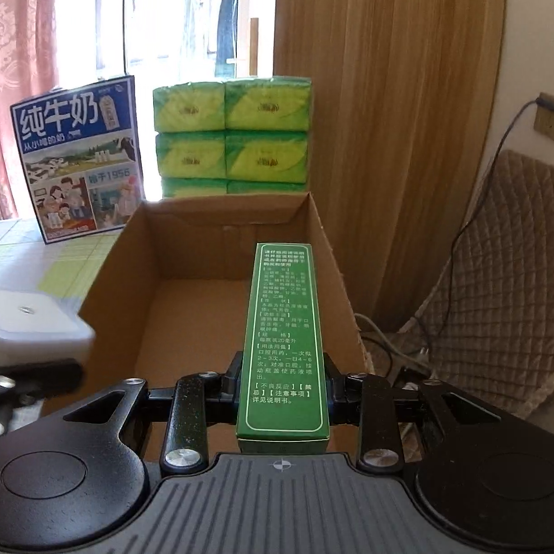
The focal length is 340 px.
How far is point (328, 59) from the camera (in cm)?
51.7
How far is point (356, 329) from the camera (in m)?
0.229
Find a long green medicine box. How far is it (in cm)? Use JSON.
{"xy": [283, 397], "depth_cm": 9.9}
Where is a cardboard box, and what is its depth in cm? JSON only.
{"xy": [168, 300], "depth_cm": 43.5}
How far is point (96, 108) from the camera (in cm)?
43.5
